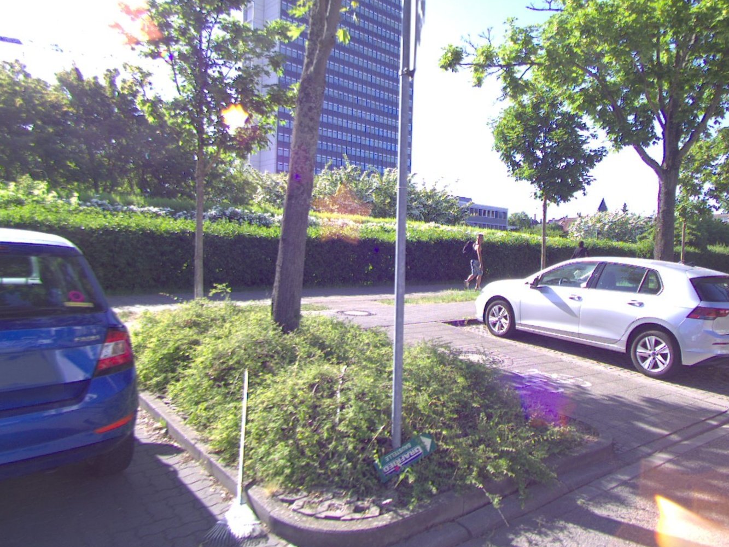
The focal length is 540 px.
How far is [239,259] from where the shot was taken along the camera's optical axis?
13.5 meters

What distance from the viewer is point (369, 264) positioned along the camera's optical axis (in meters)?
16.4

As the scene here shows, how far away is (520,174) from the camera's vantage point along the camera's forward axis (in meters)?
15.6

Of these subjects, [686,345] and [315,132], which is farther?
[686,345]

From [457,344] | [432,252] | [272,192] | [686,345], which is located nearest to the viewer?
[686,345]

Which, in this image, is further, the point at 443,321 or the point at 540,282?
the point at 443,321

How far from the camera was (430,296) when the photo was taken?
43.8ft

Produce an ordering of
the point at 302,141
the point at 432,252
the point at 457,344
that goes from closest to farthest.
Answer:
1. the point at 302,141
2. the point at 457,344
3. the point at 432,252

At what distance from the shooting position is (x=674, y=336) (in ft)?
21.8

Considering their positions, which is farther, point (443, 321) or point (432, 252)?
point (432, 252)

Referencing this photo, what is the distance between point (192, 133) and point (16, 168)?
67.5 ft

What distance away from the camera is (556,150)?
47.5ft

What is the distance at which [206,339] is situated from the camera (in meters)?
4.86

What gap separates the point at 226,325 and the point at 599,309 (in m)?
5.09

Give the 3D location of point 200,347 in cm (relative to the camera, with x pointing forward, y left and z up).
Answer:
(508, 149, -65)

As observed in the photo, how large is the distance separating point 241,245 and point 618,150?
29.3ft

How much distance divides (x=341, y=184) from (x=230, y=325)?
31452mm

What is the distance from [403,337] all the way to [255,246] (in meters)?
7.00

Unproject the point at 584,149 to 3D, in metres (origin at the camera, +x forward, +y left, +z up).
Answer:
(14.47, -6.01, 3.28)

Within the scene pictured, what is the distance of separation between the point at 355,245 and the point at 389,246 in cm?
130

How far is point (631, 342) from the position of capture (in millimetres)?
7160

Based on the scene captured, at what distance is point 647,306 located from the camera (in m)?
6.91

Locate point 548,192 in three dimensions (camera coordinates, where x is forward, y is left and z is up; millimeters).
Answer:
(15294, -5282, 2227)
